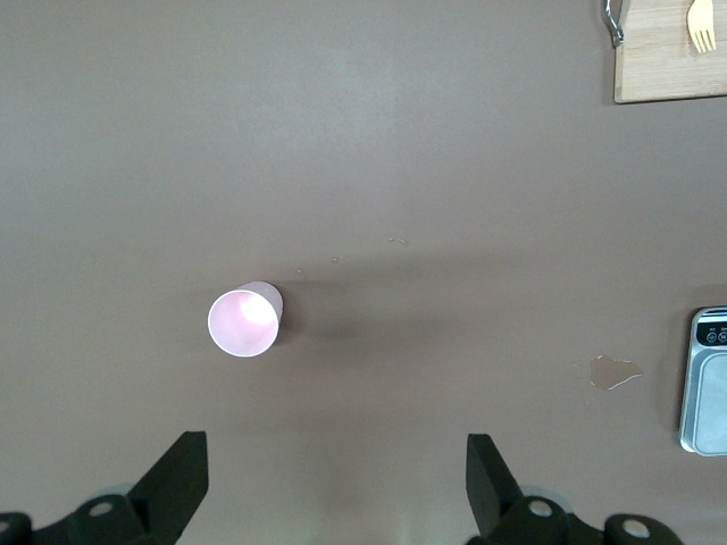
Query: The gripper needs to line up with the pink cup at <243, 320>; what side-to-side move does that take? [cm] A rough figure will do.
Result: Left 14 cm
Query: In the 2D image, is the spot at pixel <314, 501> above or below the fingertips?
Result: Below
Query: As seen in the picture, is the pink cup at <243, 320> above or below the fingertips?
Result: Above
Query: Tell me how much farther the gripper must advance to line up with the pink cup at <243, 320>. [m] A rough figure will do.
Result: Roughly 0.38 m
